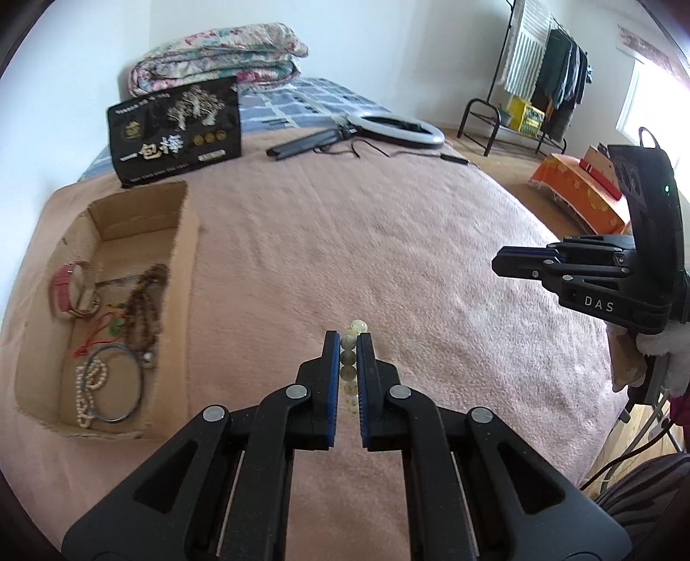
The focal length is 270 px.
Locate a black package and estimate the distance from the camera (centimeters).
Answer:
(177, 133), 32.1 centimeters

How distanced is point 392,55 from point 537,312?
1.812m

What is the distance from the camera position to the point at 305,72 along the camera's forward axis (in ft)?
4.062

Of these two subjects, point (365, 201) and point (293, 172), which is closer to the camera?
point (365, 201)

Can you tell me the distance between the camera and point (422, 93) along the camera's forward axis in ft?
5.213

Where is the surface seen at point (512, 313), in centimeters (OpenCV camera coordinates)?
(18.9, 4.6, 25.7)

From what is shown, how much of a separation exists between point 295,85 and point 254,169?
3.180 ft

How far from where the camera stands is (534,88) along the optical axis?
53.42 inches

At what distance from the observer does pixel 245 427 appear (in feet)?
0.216

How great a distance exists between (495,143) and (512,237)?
2196 mm

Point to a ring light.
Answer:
(400,129)

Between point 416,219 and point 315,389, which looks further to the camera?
point 416,219

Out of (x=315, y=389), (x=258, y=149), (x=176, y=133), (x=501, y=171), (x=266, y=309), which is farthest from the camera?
(x=501, y=171)

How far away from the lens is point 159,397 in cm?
10.7

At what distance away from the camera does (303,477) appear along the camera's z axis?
139 millimetres

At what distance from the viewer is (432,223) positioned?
1.124 ft

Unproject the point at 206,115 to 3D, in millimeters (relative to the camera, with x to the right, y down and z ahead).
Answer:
(-228, -256, 333)

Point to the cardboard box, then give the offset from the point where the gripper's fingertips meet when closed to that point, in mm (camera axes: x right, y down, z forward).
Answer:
(181,276), offset (-136, -31, 60)

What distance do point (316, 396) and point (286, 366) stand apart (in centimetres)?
12.4

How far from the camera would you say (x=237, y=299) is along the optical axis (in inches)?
8.89
